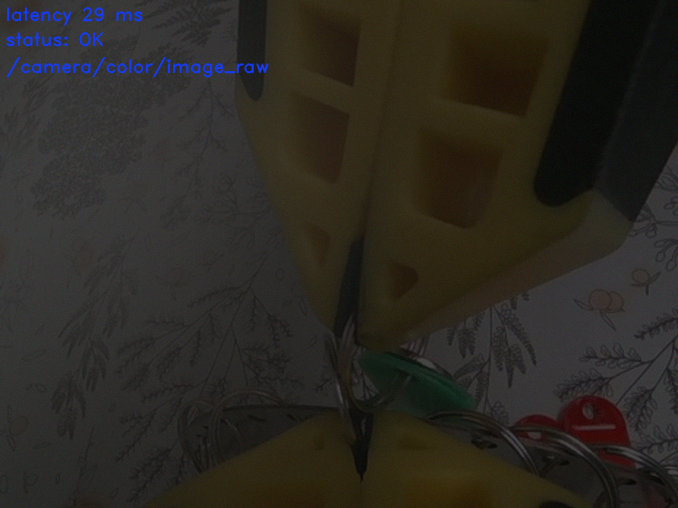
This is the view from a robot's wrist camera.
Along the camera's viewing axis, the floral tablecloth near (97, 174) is 34.5 cm out.
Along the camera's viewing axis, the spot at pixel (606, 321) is 23.2 cm out.
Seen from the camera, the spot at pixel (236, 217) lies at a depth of 30.4 cm.
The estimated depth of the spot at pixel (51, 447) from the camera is 26.4 cm.
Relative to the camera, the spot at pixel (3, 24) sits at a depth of 45.9 cm.
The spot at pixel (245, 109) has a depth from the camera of 8.0 cm.
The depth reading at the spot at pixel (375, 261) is 7.2 cm.
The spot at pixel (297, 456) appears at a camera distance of 7.7 cm.
